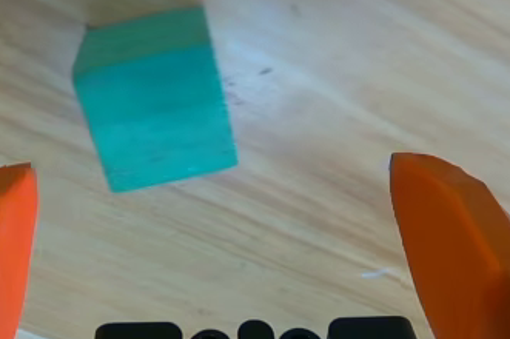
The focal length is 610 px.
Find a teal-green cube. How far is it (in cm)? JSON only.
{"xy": [145, 74], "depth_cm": 16.6}
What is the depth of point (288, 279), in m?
0.256
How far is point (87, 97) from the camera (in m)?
0.168
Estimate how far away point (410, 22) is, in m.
0.204
